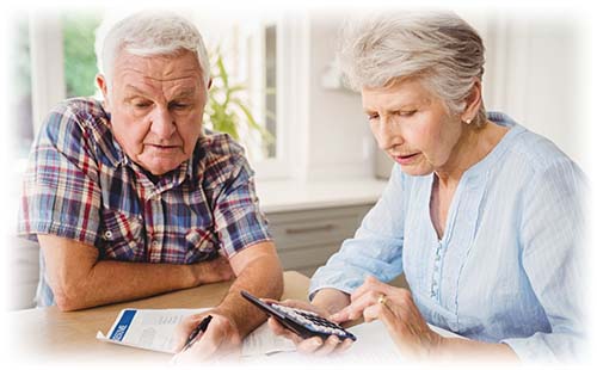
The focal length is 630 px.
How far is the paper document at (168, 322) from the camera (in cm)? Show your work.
Opposite edges: (96, 334), (289, 340)
Real size ≈ 36.2 cm
Size in pixels = √((289 − 96)² + (340 − 334)²) = 193 px
Distance from the camera = focal length × real size / size in pixels = 630 × 36.2 / 193 = 118.2 cm
